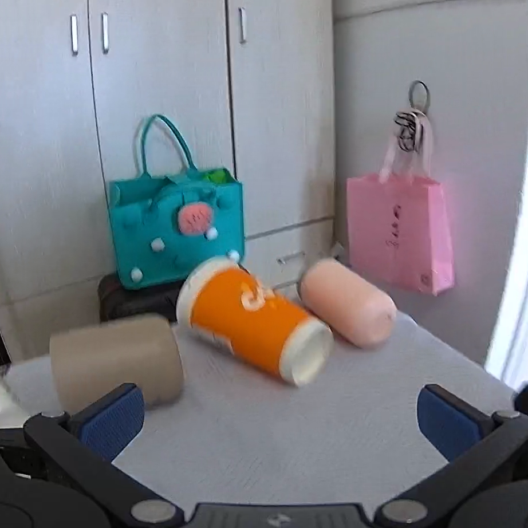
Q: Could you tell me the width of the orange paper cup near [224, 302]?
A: Approx. 6.7 cm.
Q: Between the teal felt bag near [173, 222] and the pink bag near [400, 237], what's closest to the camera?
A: The teal felt bag.
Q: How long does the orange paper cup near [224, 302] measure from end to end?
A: Approx. 15.3 cm.
